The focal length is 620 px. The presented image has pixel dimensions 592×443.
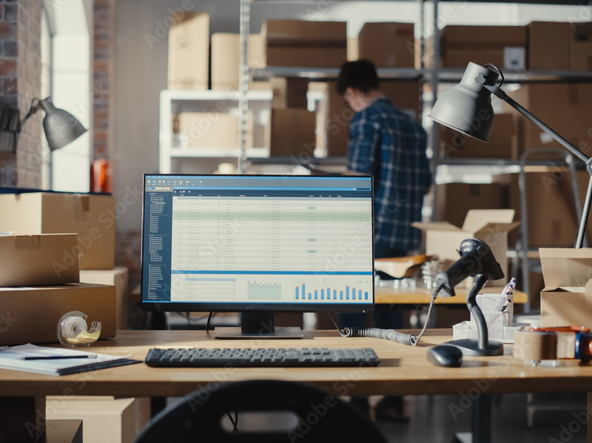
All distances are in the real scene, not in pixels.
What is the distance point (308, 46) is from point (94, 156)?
1.78 metres

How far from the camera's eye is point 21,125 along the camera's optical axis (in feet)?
7.98

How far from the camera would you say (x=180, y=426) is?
2.23 feet

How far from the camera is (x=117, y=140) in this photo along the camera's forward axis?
474cm

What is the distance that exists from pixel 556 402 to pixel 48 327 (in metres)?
2.73

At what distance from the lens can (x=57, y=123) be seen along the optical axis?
90.6 inches

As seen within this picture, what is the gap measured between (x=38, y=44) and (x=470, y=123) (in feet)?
6.87

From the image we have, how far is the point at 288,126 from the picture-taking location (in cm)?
359

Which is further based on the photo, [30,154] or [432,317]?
[432,317]

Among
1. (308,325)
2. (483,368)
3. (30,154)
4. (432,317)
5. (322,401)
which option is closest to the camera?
(322,401)

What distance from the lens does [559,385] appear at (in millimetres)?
1153

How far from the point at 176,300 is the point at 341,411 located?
0.85m

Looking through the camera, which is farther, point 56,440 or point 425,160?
point 425,160

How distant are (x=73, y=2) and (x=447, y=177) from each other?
293cm

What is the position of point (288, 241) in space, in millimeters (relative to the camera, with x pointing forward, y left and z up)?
(1496, 17, -47)

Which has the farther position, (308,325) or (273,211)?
(308,325)

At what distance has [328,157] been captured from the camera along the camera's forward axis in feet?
11.7

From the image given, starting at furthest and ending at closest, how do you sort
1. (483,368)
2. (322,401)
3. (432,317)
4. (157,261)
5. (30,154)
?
1. (432,317)
2. (30,154)
3. (157,261)
4. (483,368)
5. (322,401)

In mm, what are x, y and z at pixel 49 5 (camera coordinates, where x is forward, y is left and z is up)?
(3726, 1498, 1317)

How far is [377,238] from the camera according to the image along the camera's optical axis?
120 inches

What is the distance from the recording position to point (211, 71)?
4.58 m

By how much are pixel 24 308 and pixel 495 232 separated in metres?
1.72

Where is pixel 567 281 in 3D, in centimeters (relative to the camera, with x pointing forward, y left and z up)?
(147, -63, -14)
